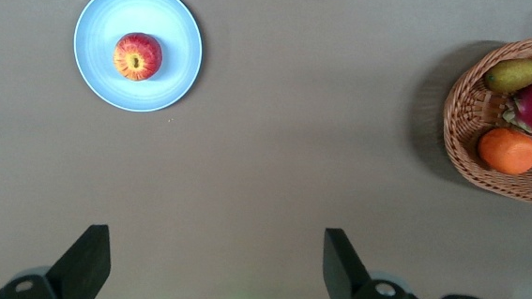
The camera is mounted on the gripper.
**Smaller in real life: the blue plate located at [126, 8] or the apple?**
The apple

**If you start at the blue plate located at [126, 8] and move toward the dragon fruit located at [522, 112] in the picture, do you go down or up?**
Down

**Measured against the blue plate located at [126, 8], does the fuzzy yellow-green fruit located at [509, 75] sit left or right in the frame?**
Right

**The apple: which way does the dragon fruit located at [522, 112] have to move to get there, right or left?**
Left

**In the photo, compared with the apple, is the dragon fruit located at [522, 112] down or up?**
Down

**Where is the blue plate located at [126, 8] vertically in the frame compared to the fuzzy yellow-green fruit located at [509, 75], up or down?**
Up

